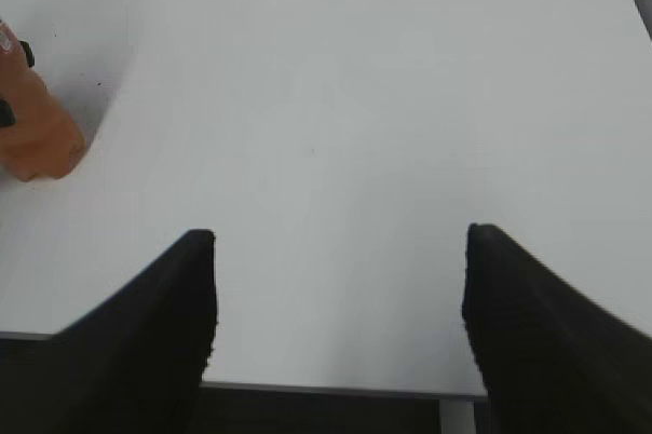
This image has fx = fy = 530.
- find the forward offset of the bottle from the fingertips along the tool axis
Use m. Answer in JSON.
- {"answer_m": 0.265}
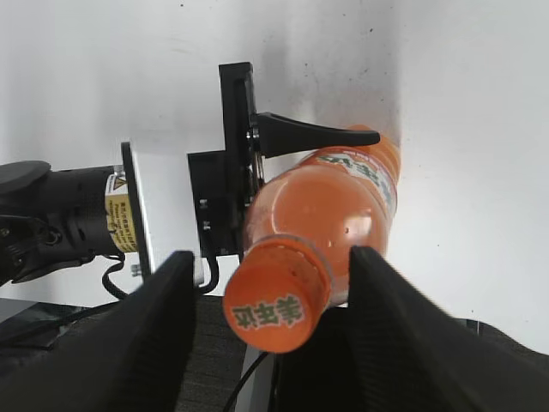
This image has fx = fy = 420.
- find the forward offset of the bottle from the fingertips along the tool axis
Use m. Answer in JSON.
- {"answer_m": 0.042}
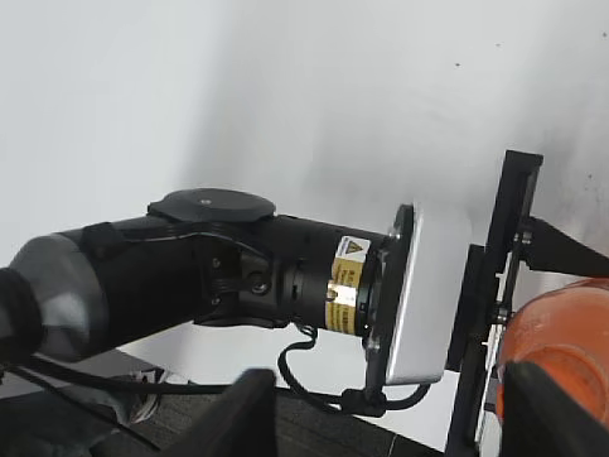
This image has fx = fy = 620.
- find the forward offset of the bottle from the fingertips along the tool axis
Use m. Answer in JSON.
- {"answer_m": 0.084}
